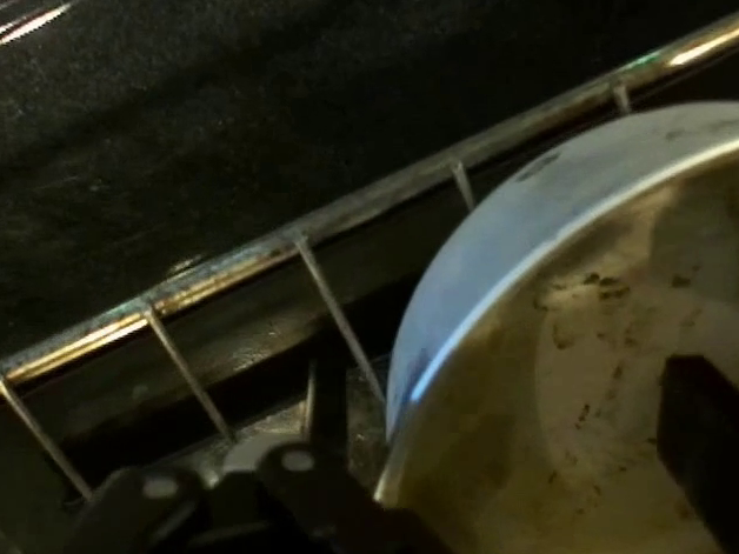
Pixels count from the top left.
What's the z-distance of the silver pan at pixel (593, 339) from the camera?
Roughly 212 mm.
The spot at pixel (185, 151) is how far from the silver pan at pixel (593, 339)?
Roughly 212 mm.
From the camera's viewpoint, is the spot at pixel (646, 344) closer in than the spot at pixel (5, 133)?
Yep.
